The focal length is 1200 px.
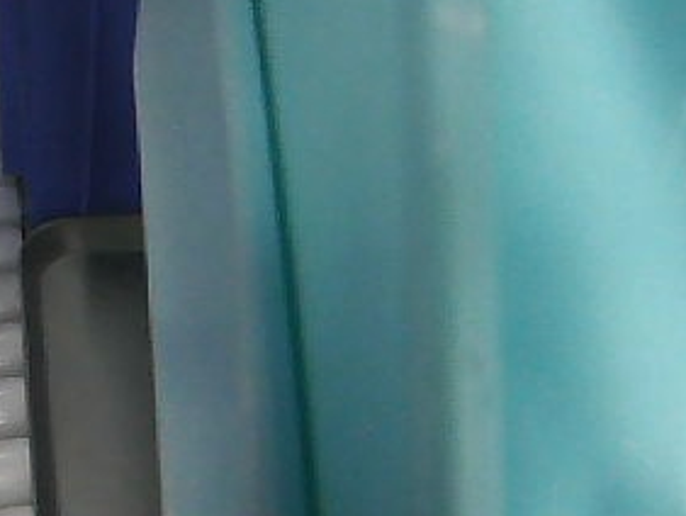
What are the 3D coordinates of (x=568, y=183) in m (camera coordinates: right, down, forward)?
(0.042, -0.014, 0.222)

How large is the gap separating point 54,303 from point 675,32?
1.358ft

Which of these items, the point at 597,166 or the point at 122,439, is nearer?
the point at 597,166

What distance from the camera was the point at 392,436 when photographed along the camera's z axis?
8.6 cm

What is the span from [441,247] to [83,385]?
19.12 inches

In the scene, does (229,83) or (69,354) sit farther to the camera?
(69,354)

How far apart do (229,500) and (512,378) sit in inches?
4.20

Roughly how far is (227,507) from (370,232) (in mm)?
43

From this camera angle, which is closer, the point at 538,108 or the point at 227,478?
the point at 227,478

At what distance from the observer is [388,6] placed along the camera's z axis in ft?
0.287

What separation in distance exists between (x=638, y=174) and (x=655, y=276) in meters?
0.020

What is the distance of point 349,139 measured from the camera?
95 mm

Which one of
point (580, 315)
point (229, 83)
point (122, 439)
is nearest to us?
point (229, 83)

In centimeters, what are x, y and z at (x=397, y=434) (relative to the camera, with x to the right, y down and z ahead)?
(0.4, 1.3, 8.5)

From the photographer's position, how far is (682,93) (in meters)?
0.221

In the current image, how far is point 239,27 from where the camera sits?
0.118m

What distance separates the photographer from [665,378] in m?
0.212

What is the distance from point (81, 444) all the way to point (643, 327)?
35.4 centimetres

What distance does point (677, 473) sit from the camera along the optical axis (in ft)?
0.678

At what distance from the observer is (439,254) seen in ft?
0.264

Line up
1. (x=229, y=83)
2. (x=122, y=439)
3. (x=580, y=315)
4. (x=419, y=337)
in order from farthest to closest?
(x=122, y=439) > (x=580, y=315) > (x=229, y=83) > (x=419, y=337)

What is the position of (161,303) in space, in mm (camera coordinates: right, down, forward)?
(-28, 7, 195)

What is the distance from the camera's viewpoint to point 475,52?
0.080 m
